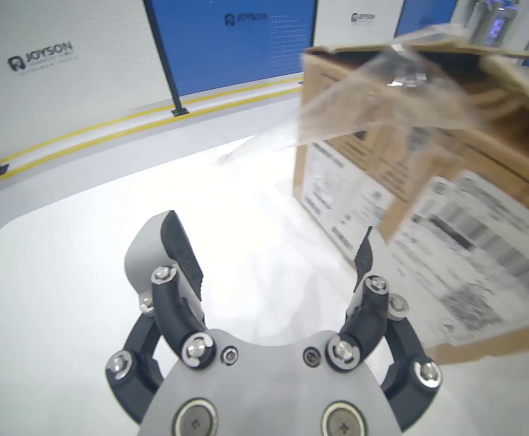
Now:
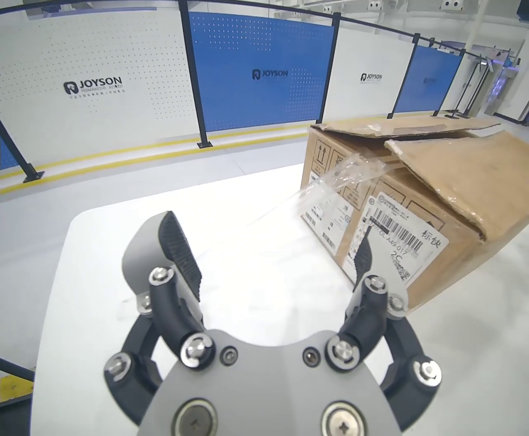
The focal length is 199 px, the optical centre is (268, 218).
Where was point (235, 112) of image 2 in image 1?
[210, 69]
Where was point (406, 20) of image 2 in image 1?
out of view
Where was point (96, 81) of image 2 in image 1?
[44, 50]
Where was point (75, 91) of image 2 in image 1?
[22, 66]
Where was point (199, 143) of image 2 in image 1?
[173, 111]
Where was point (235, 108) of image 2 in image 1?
[210, 64]
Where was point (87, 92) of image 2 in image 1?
[35, 66]
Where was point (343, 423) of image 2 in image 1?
on the gripper
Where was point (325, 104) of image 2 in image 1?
hidden
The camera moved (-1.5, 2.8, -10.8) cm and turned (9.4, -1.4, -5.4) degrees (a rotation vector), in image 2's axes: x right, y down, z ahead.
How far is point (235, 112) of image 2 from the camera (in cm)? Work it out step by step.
Match in image 1: (210, 69)
Lens distortion: too large to triangulate
Depth by eye ≈ 202.1 cm
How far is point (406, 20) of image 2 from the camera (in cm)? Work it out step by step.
Match in image 1: out of view, so can't triangulate
Depth by eye ≈ 315.0 cm
